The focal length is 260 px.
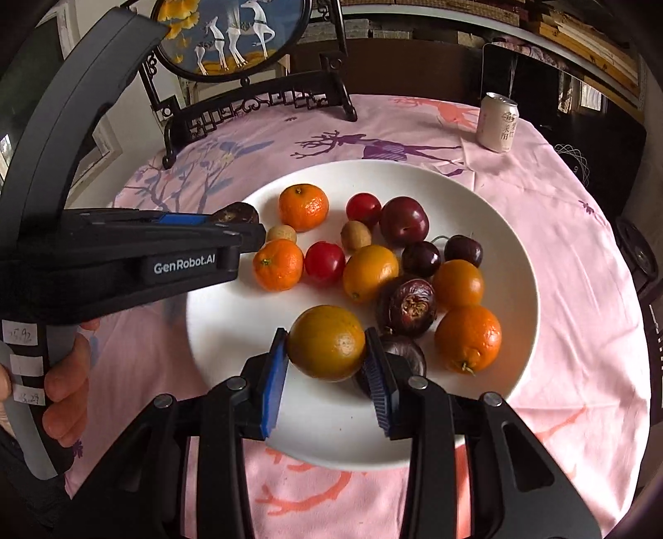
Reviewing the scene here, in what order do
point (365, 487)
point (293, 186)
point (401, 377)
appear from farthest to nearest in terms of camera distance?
point (293, 186) > point (365, 487) > point (401, 377)

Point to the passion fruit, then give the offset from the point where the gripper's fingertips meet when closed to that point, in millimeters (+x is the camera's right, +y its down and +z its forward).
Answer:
(235, 213), offset (-67, -77, 43)

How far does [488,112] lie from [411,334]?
0.36 m

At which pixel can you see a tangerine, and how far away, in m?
(303, 205), 0.205 m

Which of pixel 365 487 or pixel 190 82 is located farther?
pixel 190 82

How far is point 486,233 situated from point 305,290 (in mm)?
157

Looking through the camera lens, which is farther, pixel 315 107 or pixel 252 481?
pixel 315 107

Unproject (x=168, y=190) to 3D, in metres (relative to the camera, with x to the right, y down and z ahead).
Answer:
(-0.262, -0.132, 0.345)

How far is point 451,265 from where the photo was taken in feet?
0.50

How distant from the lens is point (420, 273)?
16.8 centimetres

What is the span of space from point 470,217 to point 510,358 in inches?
4.98

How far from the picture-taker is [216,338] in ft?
0.51

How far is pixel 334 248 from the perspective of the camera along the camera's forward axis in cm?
17.8

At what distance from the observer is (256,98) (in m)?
0.41

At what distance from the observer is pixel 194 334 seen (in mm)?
145

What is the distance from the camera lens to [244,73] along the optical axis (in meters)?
0.36

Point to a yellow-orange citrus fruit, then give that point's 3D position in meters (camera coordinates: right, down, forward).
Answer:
(327,341), at (0.000, 0.029, 0.101)

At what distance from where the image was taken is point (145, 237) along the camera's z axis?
5.6 centimetres

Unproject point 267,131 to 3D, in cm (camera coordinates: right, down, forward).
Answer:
(-11.2, -25.6, 41.1)

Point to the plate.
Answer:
(476,194)

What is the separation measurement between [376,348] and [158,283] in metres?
0.09
